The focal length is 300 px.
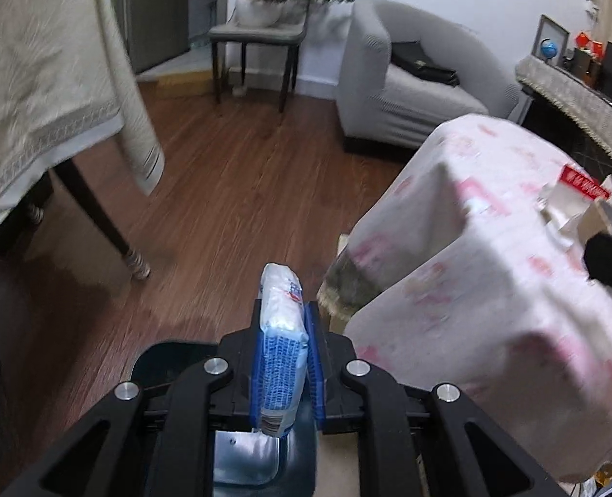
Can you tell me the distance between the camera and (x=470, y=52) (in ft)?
3.269

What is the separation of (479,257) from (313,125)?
50.93 inches

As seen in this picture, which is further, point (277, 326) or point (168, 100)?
point (168, 100)

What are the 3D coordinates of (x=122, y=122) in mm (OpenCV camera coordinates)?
(-271, -186, 352)

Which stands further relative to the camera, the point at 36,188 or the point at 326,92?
the point at 326,92

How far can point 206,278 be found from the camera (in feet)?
2.384

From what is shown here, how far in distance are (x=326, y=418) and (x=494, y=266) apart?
16.3 centimetres

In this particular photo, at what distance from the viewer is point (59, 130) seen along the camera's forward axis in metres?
0.263

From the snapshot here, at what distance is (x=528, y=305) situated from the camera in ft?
0.482

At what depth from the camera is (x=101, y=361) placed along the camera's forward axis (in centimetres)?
52.9

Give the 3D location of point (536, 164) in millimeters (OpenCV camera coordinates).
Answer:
(307, -105, 293)

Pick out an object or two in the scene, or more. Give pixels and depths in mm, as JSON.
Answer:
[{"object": "blue-and-white plastic tissue packet", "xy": [282, 349], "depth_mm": 98}, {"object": "dark teal plastic trash bin", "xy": [261, 466], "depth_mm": 453}, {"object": "brown wooden floor", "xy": [211, 214], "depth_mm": 871}]

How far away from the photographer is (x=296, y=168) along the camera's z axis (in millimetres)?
1076

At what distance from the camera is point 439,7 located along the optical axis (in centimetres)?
105.9

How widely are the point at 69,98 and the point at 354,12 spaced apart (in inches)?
42.76

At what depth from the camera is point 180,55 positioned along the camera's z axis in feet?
6.724

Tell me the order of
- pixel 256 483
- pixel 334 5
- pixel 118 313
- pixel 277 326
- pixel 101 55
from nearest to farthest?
pixel 277 326, pixel 101 55, pixel 256 483, pixel 118 313, pixel 334 5

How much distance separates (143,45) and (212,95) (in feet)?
3.223
